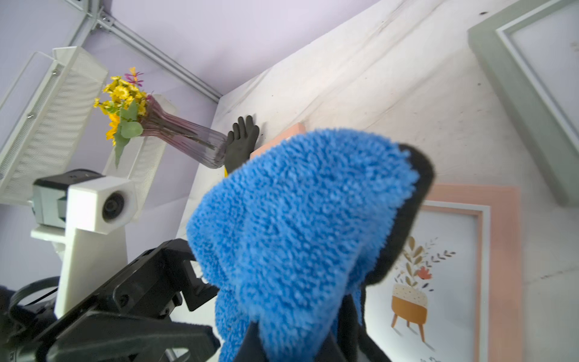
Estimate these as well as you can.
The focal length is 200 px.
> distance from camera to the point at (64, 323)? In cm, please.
Maybe 12.9 cm.
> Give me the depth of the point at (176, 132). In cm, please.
The camera is 49.0 cm from the point at (176, 132).
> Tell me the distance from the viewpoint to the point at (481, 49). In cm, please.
It's 23.5 cm away.
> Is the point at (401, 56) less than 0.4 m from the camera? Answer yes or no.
yes
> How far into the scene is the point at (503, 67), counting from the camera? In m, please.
The point at (503, 67) sits about 0.214 m away.
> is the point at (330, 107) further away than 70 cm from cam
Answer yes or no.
no
